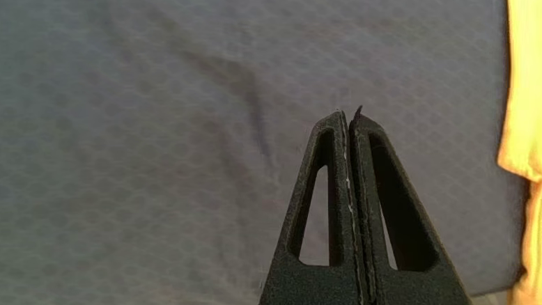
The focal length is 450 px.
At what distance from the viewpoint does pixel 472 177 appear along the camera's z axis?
221mm

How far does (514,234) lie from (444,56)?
9.9 centimetres

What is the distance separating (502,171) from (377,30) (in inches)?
3.82

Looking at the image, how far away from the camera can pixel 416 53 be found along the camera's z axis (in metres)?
0.218

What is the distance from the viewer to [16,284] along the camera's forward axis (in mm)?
192

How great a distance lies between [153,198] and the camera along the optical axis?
0.200 metres

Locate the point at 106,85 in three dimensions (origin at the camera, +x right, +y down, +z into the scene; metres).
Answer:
(-0.067, -0.027, 0.193)

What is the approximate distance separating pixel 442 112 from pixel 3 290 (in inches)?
8.19

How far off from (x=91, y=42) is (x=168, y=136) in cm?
4.9

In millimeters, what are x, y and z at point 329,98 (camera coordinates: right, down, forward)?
(28, -25, 209)

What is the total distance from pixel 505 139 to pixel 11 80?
0.227 meters

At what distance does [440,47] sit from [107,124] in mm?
160

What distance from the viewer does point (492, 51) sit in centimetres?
22.8

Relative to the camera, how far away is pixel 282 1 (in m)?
0.210

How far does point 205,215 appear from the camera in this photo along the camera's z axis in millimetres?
205

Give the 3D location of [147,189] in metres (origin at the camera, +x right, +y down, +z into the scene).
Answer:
(-0.052, 0.016, 0.198)

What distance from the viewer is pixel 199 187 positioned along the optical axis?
0.663 feet

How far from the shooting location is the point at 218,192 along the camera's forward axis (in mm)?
204
